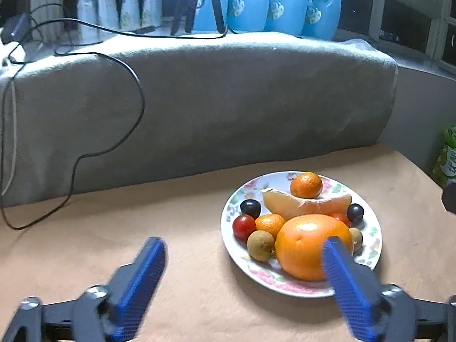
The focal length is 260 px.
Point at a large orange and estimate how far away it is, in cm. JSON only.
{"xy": [305, 245], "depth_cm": 21.2}
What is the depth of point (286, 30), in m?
0.540
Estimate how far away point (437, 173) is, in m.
0.620
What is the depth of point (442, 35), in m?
1.252
